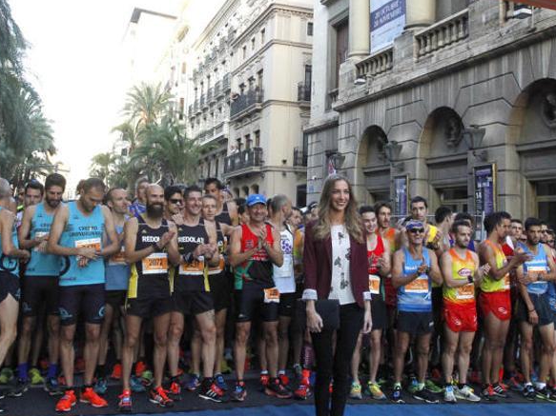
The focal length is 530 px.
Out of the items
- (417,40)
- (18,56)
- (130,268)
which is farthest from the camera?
(18,56)

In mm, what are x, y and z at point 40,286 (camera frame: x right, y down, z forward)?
(-2572, 847, 5657)

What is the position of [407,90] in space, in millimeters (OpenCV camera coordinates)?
(4150, -3754, 17069)

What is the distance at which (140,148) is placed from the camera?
130 feet

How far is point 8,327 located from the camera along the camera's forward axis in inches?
204

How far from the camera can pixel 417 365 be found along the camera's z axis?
21.4 feet

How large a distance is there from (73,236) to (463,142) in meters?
12.5

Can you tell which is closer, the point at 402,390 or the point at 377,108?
the point at 402,390

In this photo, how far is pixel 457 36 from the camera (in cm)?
1506

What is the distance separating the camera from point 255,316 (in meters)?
6.55

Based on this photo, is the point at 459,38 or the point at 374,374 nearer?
the point at 374,374

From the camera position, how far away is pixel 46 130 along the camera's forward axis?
5236 centimetres

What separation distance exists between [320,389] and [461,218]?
3.22m

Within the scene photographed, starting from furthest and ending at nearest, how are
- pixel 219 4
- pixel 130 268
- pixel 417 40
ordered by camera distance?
pixel 219 4, pixel 417 40, pixel 130 268

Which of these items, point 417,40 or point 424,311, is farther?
point 417,40

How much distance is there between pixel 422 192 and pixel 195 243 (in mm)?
12060

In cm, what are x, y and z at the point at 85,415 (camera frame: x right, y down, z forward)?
(-185, 200, 500)

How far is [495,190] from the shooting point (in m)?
13.3

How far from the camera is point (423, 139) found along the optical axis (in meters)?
16.5

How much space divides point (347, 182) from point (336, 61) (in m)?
19.4

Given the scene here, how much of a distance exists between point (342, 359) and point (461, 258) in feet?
8.76

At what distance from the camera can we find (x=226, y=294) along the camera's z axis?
652cm

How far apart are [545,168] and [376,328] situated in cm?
878
